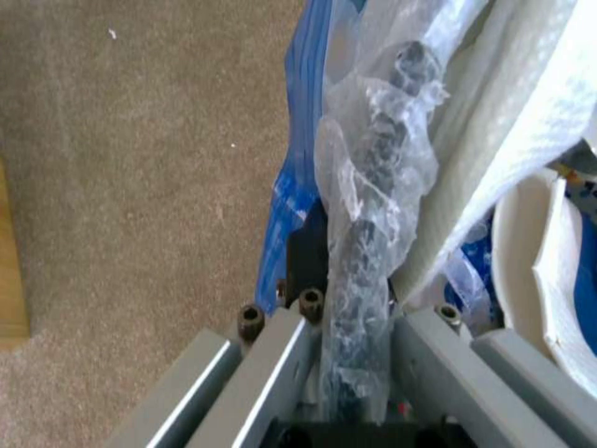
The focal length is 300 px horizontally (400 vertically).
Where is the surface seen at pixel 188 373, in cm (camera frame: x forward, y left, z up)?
(7.9, 2.8, -2.9)

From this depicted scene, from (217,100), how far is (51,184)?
0.808 ft

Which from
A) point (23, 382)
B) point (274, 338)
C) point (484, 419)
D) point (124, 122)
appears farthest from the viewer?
point (124, 122)

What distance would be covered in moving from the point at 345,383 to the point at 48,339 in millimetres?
437

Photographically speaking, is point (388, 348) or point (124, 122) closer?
point (388, 348)

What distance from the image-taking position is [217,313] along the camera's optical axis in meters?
0.39

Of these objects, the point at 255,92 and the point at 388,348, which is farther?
the point at 255,92

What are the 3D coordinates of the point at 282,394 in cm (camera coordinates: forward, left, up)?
(8.2, 0.4, -3.4)

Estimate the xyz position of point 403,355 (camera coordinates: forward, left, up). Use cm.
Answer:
(9.6, -3.4, -3.1)

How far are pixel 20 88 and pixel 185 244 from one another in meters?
0.31

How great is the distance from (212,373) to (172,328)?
34.1 cm

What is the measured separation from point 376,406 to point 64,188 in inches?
18.94

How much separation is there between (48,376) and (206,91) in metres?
0.35

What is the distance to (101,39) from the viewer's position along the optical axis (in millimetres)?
468

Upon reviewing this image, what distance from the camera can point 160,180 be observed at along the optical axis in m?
0.43

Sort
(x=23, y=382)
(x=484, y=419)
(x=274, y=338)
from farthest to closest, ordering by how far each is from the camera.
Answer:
(x=23, y=382) > (x=274, y=338) > (x=484, y=419)

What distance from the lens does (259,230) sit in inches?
16.53

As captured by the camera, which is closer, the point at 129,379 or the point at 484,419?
the point at 484,419

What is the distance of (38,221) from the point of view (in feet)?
1.33

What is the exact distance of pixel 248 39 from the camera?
483 millimetres

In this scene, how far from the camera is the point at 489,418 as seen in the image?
2.59 inches

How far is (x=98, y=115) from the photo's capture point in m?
0.44

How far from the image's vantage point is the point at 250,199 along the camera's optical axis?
16.85 inches
